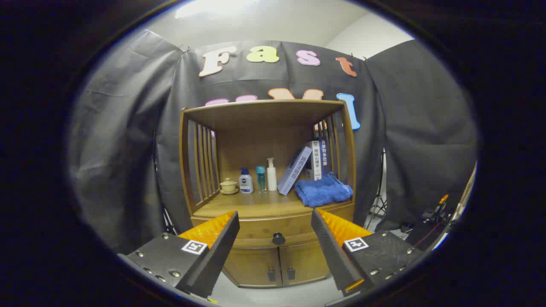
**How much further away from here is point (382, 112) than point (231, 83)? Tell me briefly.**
In this image, point (382, 112) is behind point (231, 83) by roughly 17.0 cm.

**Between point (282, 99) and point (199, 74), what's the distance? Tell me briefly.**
The segment joining point (282, 99) and point (199, 74) has a length of 71.9 cm.

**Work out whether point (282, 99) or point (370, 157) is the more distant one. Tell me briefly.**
Comparing point (282, 99) with point (370, 157), the object at greater depth is point (370, 157).

